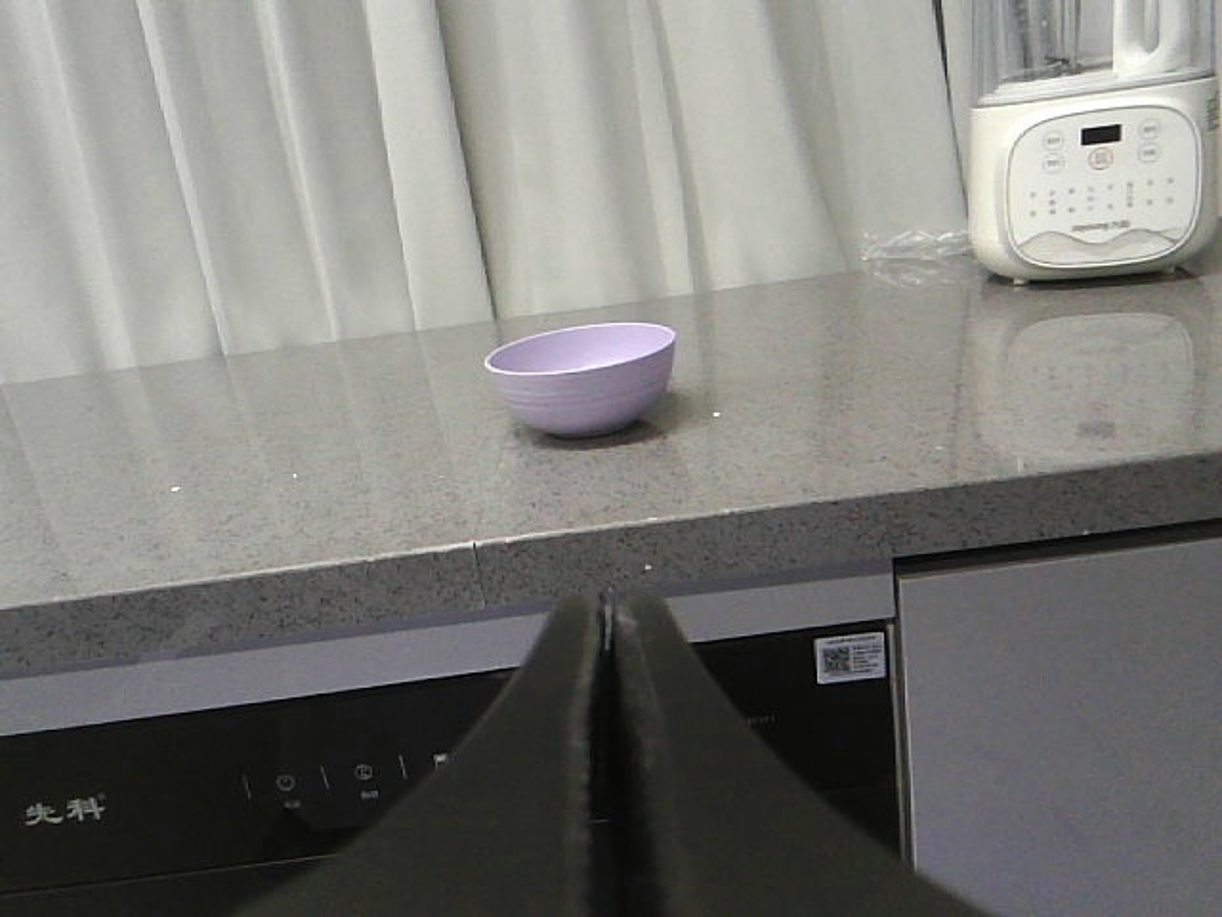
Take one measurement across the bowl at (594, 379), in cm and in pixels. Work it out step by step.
True size ≈ 11.5 cm
Edges: (498, 391), (670, 370)
Size in pixels = √((670 - 498)² + (391 - 370)²) = 173 px
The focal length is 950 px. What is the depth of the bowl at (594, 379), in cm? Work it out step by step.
Depth = focal length · true size / size in pixels = 950 · 11.5 / 173 = 63.2 cm
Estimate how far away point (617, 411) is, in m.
0.617
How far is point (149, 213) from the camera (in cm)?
109.0
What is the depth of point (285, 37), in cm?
102.3
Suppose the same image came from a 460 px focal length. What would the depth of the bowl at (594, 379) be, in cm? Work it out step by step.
Depth = focal length · true size / size in pixels = 460 · 11.5 / 173 = 30.6 cm
